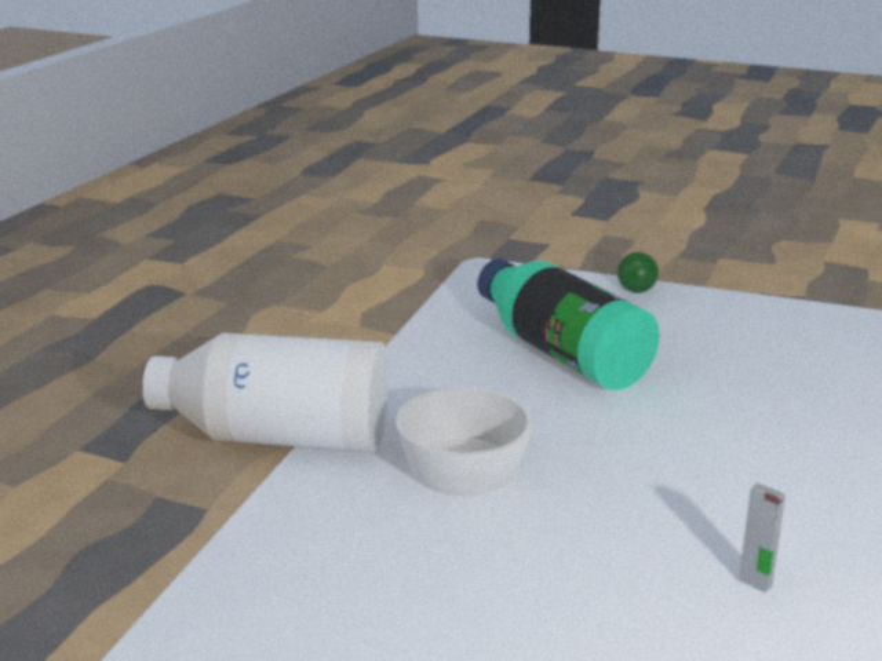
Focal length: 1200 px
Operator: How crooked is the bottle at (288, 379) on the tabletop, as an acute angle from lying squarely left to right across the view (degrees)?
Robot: 8
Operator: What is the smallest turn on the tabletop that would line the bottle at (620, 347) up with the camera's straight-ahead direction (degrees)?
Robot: 34
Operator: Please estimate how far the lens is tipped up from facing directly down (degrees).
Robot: 65
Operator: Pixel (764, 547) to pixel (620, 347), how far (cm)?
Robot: 20.1
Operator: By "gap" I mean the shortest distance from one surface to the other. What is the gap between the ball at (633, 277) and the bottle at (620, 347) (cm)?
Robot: 6.9
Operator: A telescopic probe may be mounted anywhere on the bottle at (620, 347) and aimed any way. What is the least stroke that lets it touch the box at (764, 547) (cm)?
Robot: 18.1
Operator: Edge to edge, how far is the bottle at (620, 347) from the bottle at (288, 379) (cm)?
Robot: 11.2
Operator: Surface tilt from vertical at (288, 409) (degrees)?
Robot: 10
